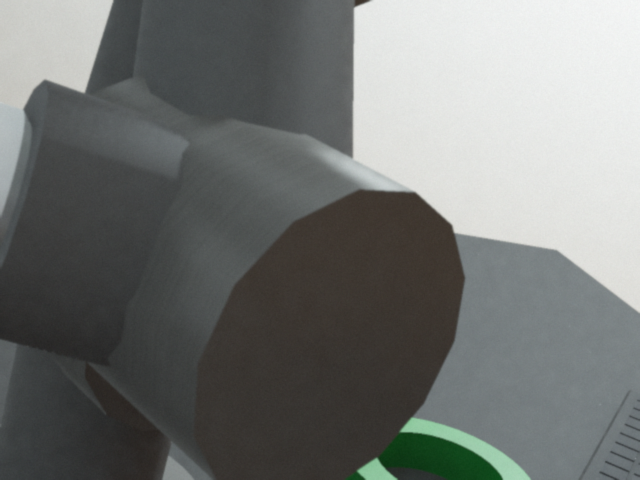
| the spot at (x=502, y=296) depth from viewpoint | 1.057 metres |
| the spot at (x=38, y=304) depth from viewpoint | 0.296 metres |
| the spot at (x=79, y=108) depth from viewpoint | 0.305 metres |
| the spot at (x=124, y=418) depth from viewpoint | 0.436 metres |
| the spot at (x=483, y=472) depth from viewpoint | 0.666 metres |
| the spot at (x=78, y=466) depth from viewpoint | 0.460 metres |
